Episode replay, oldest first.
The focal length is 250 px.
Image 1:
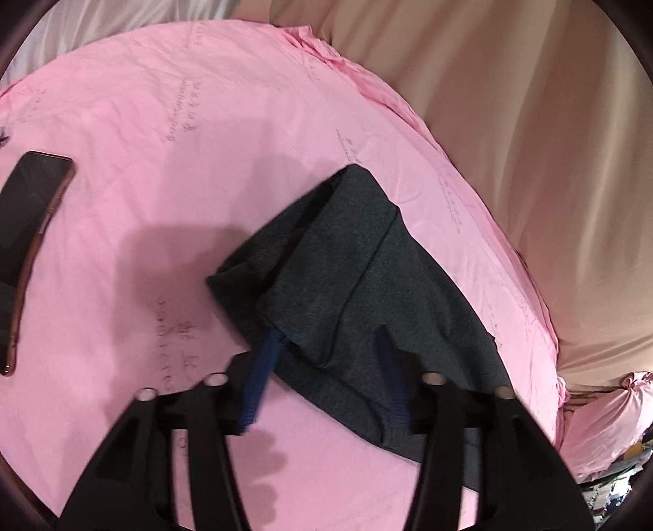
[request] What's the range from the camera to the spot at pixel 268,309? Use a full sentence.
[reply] Relative to the camera, the spot at pixel 268,309 sits at a depth of 13.6 cm.
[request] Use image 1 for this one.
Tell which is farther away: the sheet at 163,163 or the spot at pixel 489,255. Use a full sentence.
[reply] Comparing the sheet at 163,163 with the spot at pixel 489,255, the object at greater depth is the spot at pixel 489,255.
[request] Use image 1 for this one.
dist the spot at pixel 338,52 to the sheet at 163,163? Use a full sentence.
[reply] The straight-line distance between the spot at pixel 338,52 and the sheet at 163,163 is 40.1 cm.
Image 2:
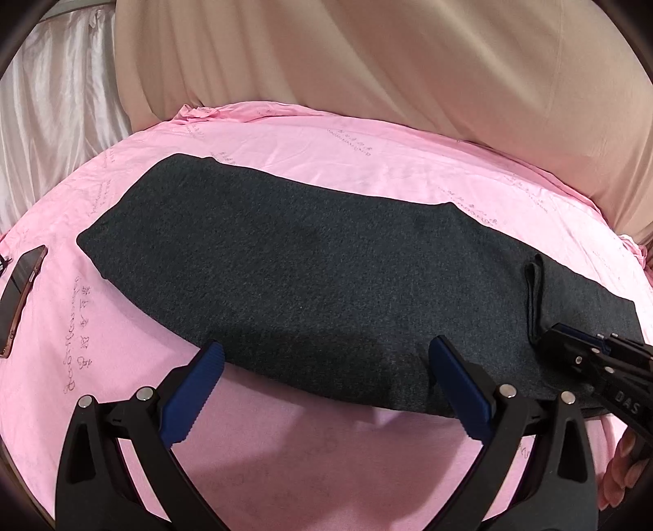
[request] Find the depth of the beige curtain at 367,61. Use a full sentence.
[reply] Relative to the camera, the beige curtain at 367,61 sits at a depth of 30.9 cm.
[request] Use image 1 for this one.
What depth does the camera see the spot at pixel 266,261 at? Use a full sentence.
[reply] From where the picture was taken, the spot at pixel 266,261 is about 15.3 cm away.
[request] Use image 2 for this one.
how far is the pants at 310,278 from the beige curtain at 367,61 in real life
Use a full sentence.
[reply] The distance of the beige curtain at 367,61 from the pants at 310,278 is about 38.8 cm.
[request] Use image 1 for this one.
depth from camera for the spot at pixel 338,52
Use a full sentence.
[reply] By my estimate, the spot at pixel 338,52 is 34.4 cm from the camera.
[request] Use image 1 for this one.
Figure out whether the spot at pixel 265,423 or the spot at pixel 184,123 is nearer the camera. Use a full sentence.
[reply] In the depth comparison of the spot at pixel 184,123 and the spot at pixel 265,423, the closer one is the spot at pixel 265,423.
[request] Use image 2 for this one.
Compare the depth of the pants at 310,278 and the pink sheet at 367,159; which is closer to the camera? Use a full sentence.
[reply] In the depth comparison of the pants at 310,278 and the pink sheet at 367,159, the closer one is the pants.
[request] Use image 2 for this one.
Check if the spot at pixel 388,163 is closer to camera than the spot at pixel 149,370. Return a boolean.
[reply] false
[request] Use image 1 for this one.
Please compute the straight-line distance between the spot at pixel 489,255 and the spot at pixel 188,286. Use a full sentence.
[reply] From the spot at pixel 489,255 to the spot at pixel 188,286 it is 47.8 cm.
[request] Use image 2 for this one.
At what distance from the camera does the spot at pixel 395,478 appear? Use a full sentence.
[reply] The distance from the camera to the spot at pixel 395,478 is 8.9 cm.
